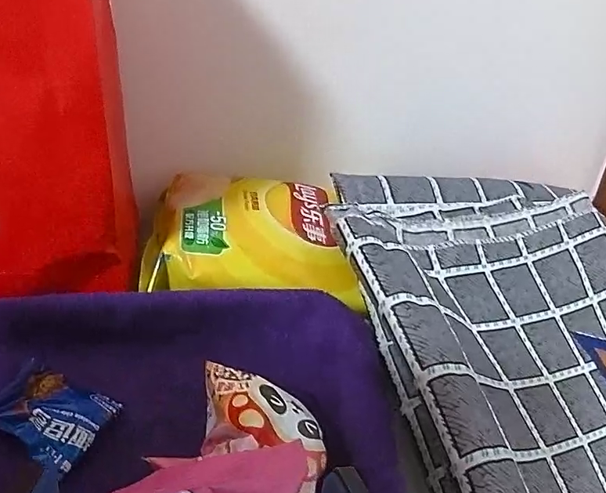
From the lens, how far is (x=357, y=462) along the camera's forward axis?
18.6 cm

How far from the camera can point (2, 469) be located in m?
0.17

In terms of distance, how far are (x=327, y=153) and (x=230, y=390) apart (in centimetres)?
22.7

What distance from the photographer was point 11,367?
0.22 metres

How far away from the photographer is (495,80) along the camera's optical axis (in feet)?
1.18

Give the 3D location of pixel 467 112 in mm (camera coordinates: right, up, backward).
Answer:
(138, 113, -373)

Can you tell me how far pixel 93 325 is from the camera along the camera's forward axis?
0.788ft

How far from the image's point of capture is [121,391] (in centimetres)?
22.6

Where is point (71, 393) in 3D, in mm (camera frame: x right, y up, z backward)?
(-112, -70, -207)

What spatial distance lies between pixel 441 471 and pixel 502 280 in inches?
5.79

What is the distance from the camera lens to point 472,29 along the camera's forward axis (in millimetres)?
332

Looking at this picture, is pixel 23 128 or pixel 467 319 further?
pixel 467 319

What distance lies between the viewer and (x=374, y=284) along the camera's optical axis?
0.794 ft

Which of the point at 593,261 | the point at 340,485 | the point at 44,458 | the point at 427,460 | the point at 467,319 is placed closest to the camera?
the point at 340,485

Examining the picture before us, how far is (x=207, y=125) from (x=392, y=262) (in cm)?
16.5

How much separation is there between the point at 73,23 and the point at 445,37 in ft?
0.88

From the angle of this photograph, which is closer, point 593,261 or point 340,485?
point 340,485
